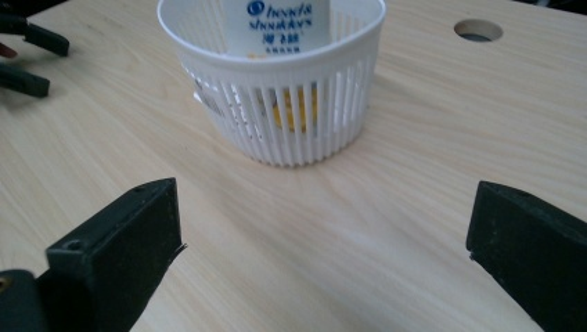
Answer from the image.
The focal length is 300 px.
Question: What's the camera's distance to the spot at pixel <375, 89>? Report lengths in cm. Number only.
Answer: 28.4

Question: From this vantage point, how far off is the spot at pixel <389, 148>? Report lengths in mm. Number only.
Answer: 240

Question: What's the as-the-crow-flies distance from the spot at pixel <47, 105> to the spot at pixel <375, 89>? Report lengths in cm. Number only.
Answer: 34.3

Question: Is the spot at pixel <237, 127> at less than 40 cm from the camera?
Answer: Yes

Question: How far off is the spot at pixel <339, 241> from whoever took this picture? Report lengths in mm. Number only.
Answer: 198

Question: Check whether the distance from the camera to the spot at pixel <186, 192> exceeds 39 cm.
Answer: No

